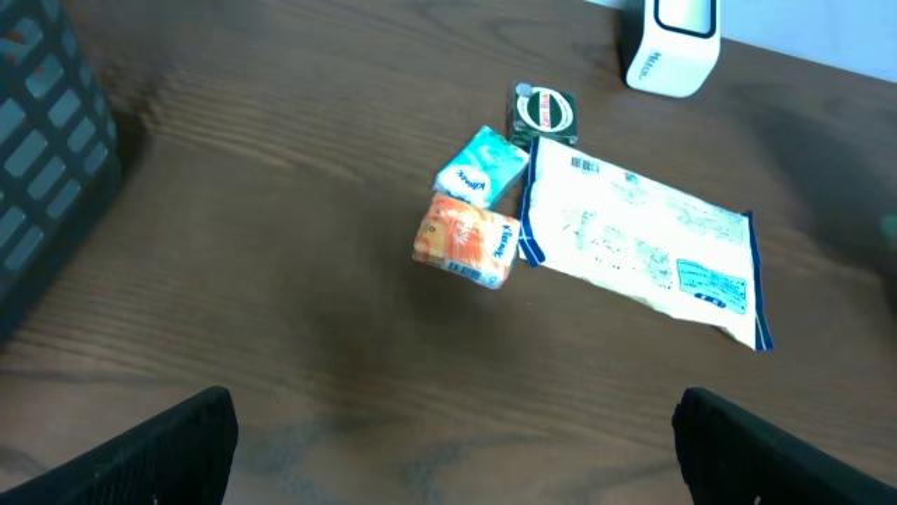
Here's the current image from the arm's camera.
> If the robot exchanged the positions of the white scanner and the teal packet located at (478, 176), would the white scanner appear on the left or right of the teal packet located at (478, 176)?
Left
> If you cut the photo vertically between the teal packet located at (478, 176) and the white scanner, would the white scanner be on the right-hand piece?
Yes
